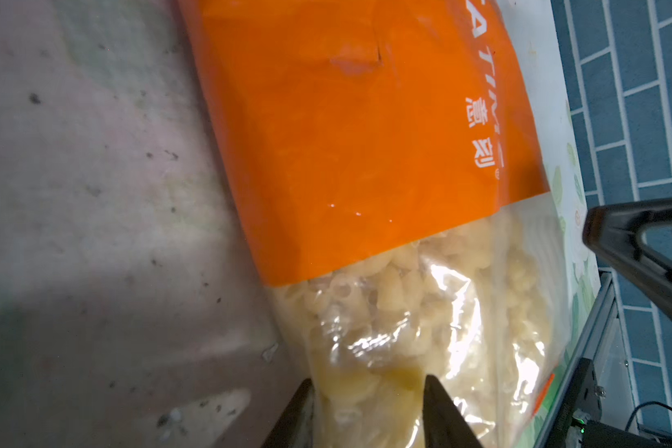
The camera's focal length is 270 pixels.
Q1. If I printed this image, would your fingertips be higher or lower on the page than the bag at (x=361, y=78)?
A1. lower

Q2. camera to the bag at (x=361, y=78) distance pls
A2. approximately 8.2 centimeters

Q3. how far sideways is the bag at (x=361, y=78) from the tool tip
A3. 0.1 centimeters left

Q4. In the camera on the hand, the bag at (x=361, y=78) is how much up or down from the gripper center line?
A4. 8.9 centimeters up

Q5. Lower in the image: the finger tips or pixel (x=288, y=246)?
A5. the finger tips

